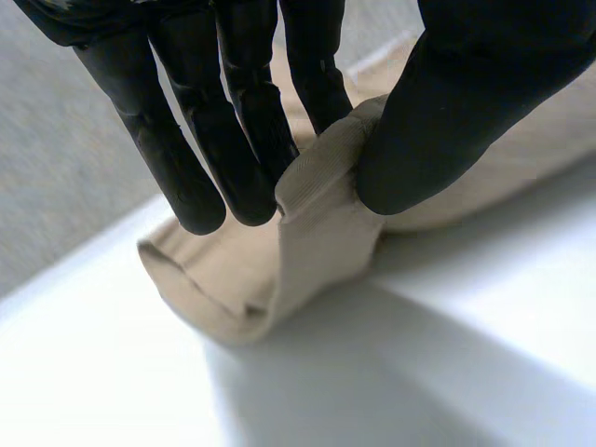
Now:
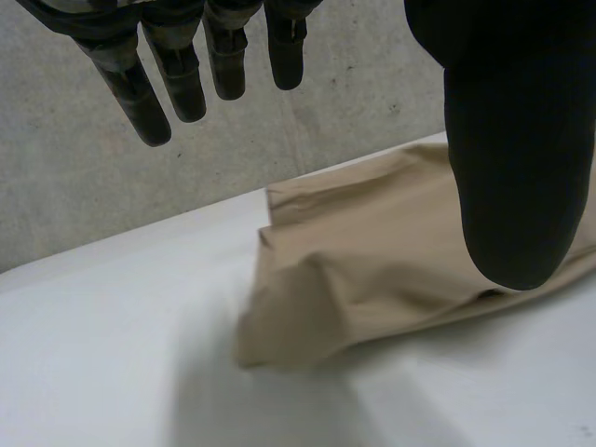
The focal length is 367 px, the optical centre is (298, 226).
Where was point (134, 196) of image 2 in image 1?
[46, 228]
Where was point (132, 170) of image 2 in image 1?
[35, 202]
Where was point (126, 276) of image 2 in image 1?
[64, 305]
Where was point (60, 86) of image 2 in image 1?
out of view
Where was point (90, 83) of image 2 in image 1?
out of view
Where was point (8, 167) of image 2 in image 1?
out of view
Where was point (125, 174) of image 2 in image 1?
[28, 209]
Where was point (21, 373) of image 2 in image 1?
out of view
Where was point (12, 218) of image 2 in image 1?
out of view
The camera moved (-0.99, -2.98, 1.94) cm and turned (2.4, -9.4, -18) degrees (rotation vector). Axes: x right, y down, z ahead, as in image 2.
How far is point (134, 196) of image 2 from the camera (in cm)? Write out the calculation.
In image 1: (46, 228)
Lens distortion: small
Without the rotation = (46, 228) rotated by (-2.4, 9.4, 18) degrees = (134, 180)
Shift in y = 180 - 196 = -16 px
Pixels from centre = 180 - 226 = -46 px
Depth = (focal length × move down - pixels from centre × move ahead) / shift = (367 × (-2.98) - (-46) × 1.94) / (-16) = (-1093.66 - (-89.24)) / (-16) = -1004.42 / (-16) = 62.8 cm
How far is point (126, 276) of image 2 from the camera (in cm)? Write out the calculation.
In image 1: (64, 305)
Lens distortion: small
Without the rotation = (64, 305) rotated by (-2.4, 9.4, 18) degrees = (126, 252)
Shift in y = 252 - 276 = -24 px
Pixels from centre = 252 - 226 = 26 px
Depth = (focal length × move down - pixels from centre × move ahead) / shift = (367 × (-2.98) - 26 × 1.94) / (-24) = (-1093.66 - 50.44) / (-24) = -1144.1 / (-24) = 47.7 cm
